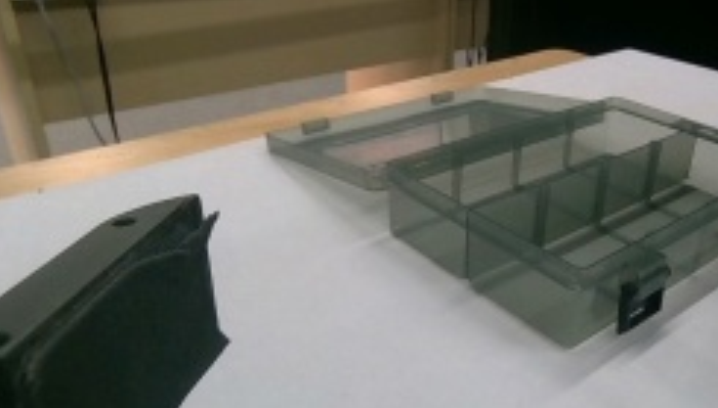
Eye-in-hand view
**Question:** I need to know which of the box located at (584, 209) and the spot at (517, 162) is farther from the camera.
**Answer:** It's the spot at (517, 162).

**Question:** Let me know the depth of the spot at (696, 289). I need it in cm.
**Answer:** About 28.7 centimeters from the camera.

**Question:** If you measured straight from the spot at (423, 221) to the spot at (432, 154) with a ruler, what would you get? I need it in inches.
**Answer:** About 1.9 inches, straight-line.

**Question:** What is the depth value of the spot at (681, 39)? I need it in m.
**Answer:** 0.977 meters, roughly.

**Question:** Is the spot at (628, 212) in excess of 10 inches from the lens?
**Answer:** yes

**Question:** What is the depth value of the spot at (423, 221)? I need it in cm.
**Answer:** About 32.0 centimeters from the camera.

